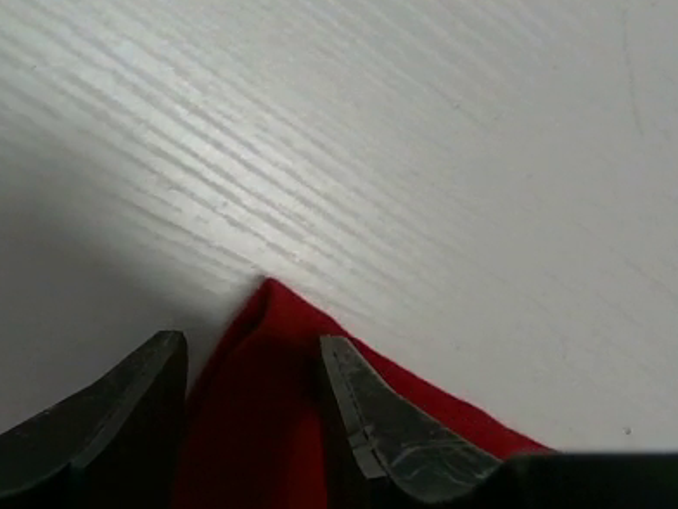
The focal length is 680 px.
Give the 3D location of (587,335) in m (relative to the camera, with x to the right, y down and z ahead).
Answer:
(0.067, 0.022, 0.190)

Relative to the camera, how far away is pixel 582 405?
0.630ft

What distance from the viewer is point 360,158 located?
0.524ft

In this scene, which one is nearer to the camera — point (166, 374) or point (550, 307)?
point (166, 374)

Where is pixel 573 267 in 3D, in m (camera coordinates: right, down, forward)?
(0.061, 0.004, 0.186)

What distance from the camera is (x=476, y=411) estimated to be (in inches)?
7.02

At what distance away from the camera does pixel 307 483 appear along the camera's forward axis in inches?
6.22

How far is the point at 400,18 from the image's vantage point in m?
0.160

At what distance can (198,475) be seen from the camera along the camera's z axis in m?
0.149

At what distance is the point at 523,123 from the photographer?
175 mm

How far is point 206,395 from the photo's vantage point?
0.148 m

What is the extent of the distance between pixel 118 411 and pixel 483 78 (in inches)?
4.68

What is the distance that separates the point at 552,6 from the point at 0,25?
0.128 metres

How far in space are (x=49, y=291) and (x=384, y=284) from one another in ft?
0.252

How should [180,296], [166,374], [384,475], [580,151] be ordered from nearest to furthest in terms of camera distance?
[384,475] < [166,374] < [180,296] < [580,151]

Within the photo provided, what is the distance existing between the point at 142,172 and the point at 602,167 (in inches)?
4.68

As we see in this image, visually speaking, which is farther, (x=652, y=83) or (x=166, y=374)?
(x=652, y=83)

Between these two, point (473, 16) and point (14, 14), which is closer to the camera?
point (14, 14)

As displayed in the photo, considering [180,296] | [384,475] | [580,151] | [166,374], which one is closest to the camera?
[384,475]

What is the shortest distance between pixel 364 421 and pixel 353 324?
70mm

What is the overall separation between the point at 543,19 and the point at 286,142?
7.3 centimetres

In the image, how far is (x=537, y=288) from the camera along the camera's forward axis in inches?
7.16

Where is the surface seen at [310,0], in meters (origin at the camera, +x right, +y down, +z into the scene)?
(-0.006, -0.056, 0.151)
